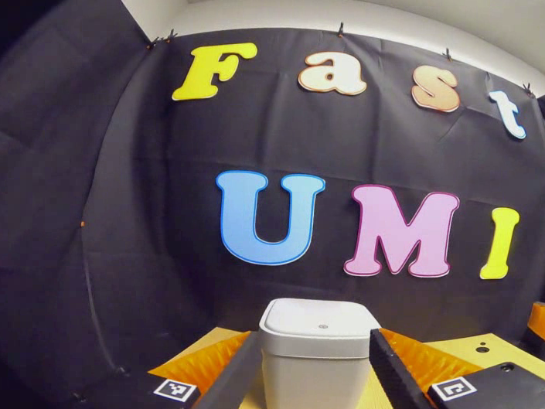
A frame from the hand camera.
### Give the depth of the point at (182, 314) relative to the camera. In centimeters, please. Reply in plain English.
The range from the camera to the point at (182, 314) is 81.2 cm.

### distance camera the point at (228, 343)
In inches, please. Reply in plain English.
The distance from the camera to the point at (228, 343) is 5.0 in.

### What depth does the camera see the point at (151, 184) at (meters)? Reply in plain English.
The camera is separated from the point at (151, 184) by 0.795 m.

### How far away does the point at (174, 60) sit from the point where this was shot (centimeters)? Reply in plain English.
The range from the camera to the point at (174, 60) is 81.0 cm.

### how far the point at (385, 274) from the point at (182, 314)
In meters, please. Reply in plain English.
Taking depth into account, the point at (385, 274) and the point at (182, 314) are 0.746 m apart.

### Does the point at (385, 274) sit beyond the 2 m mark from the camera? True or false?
false

